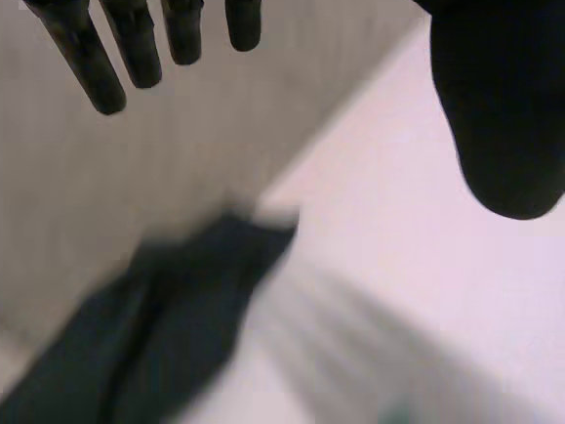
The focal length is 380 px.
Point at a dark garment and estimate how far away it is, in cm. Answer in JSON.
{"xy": [147, 341], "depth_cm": 36.9}
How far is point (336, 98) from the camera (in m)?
0.683
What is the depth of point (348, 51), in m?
0.678
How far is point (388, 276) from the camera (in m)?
0.314
